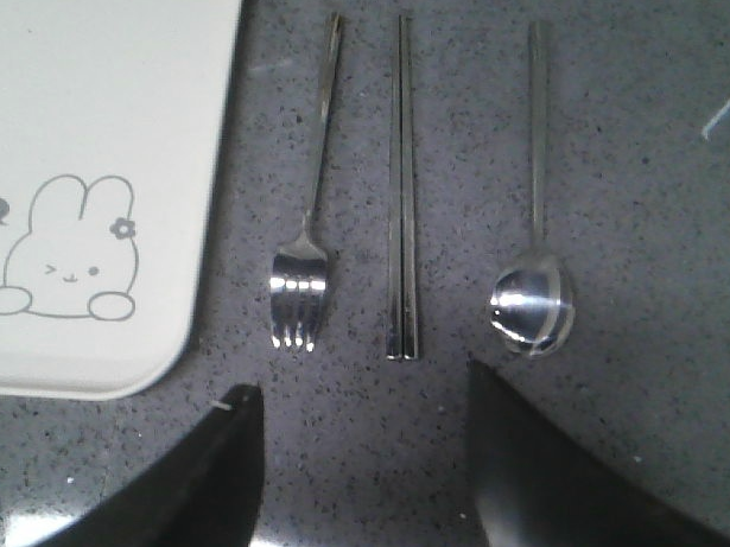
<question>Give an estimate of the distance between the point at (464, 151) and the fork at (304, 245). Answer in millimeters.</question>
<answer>About 94 millimeters, straight-line.</answer>
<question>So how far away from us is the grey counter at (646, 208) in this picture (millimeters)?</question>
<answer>Approximately 281 millimeters.</answer>
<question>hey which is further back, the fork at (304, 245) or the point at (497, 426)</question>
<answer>That would be the fork at (304, 245).</answer>
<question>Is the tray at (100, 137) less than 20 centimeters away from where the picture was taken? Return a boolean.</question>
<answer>false</answer>
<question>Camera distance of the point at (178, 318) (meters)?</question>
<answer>Roughly 0.260 meters from the viewpoint.</answer>
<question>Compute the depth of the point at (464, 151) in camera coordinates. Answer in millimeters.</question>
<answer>Depth: 290 millimeters.</answer>
